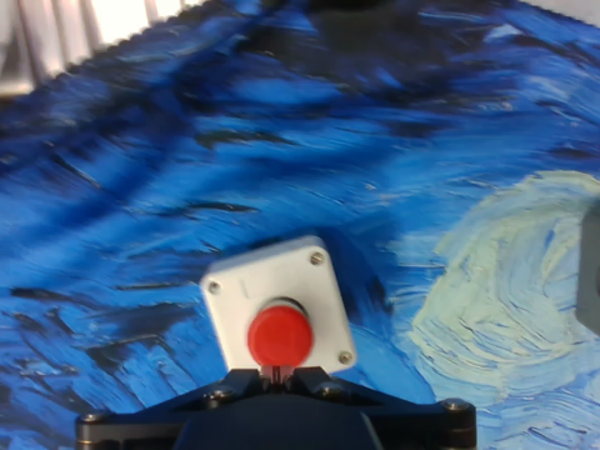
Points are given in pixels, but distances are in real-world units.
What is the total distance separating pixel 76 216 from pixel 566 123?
0.317 meters

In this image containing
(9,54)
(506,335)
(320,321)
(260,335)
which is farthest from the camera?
(506,335)

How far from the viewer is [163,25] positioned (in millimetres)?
313

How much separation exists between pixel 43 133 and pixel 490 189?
27.0 centimetres

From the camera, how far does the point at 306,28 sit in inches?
13.69

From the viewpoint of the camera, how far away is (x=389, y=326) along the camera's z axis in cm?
38.1

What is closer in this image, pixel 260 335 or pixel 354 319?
pixel 260 335

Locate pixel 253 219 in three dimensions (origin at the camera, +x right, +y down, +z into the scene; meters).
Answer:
(-0.031, -0.004, 0.367)

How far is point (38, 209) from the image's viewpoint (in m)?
0.362

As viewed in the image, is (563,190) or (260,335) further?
(563,190)

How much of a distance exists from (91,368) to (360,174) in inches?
8.75

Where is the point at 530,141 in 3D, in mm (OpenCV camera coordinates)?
(145, -52, 360)

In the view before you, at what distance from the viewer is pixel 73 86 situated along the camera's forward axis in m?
0.301

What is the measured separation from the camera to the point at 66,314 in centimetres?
37.4

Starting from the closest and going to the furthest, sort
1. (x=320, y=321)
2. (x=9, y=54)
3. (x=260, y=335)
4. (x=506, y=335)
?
(x=260, y=335) < (x=320, y=321) < (x=9, y=54) < (x=506, y=335)

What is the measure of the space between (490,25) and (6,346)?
1.230 feet

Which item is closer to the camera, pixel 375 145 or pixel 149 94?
pixel 149 94

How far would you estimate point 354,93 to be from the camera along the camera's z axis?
35.4 centimetres

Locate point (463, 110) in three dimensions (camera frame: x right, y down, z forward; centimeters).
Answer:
(10.2, -7.2, 35.6)

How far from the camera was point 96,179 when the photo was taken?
1.180ft

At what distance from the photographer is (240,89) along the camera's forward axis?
35.2cm

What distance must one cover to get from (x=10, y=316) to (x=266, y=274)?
191 millimetres

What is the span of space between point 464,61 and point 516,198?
3.65 inches
